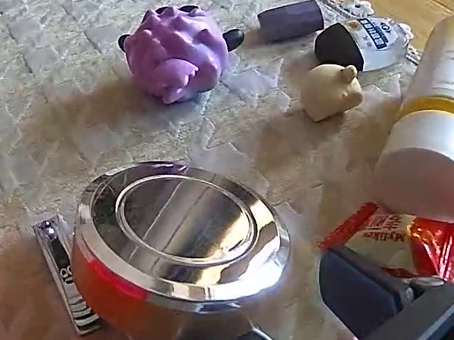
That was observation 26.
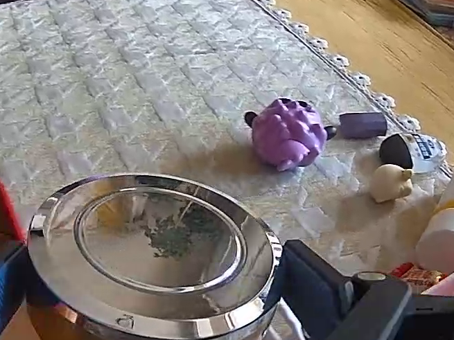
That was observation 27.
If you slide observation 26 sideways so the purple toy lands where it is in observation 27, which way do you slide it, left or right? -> right
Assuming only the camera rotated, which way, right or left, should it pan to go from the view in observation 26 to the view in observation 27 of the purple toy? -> left
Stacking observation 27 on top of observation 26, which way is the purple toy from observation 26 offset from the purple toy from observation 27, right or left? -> left
